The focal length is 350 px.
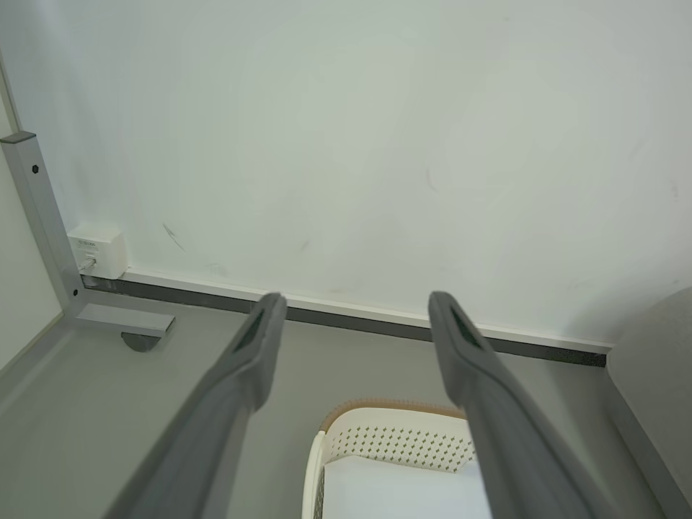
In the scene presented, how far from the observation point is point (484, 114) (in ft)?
1.86

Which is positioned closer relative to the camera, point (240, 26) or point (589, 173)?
point (240, 26)

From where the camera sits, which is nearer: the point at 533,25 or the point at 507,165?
the point at 533,25

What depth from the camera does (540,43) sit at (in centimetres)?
51.3

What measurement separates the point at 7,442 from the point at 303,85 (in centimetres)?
71.0

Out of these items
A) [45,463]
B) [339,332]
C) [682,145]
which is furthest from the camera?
[339,332]

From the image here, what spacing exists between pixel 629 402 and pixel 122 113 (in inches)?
39.86

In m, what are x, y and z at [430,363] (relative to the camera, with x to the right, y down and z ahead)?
(0.186, 0.230, 0.764)

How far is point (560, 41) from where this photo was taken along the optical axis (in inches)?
20.08

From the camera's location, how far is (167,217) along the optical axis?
0.70 m

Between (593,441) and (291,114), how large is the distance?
824 millimetres

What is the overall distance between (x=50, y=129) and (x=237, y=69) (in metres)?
0.37

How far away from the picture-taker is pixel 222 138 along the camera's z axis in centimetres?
61.0

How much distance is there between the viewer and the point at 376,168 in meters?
0.62

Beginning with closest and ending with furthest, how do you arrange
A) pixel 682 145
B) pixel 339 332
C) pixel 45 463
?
pixel 45 463 → pixel 682 145 → pixel 339 332

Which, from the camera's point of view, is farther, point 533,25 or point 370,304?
point 370,304

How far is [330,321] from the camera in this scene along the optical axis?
806 mm

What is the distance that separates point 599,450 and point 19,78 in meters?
1.22

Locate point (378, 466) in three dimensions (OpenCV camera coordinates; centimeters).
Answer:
(4.9, 31.1, 51.3)

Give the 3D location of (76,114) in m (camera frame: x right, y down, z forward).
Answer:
(-0.464, -0.251, 0.602)

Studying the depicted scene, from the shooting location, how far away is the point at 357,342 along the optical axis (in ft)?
2.59

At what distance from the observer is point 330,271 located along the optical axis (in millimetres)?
742

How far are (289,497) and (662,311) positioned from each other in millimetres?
688
